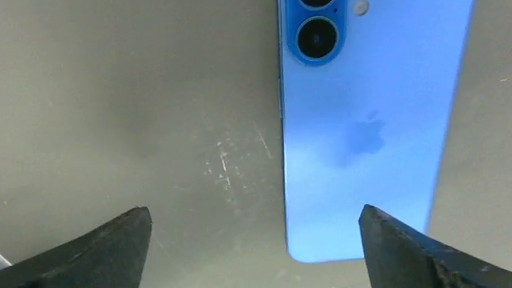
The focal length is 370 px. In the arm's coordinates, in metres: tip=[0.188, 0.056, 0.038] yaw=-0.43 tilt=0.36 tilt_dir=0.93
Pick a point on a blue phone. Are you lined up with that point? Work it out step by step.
Blue phone: pixel (374, 14)
Where the gripper would land: (248, 175)
Gap right in the image: about 0.048 m
Gap up in the image: about 0.071 m
Image right, in the arm's axes = (cos(yaw), sin(yaw)) = (cos(-0.43), sin(-0.43)) = (0.909, -0.417)
Image up, in the arm's axes = (-sin(yaw), cos(yaw)) = (0.417, 0.909)
Move = gap right * image right + gap up * image up = 0.048 * (0.909, -0.417) + 0.071 * (0.417, 0.909) = (0.073, 0.045) m
Target = tip + move = (0.188, 0.056) + (0.073, 0.045) = (0.261, 0.101) m
Distance to move = sqrt(0.073^2 + 0.045^2) = 0.086 m
Lined up (within 0.02 m)? 0.086 >= 0.02, so no
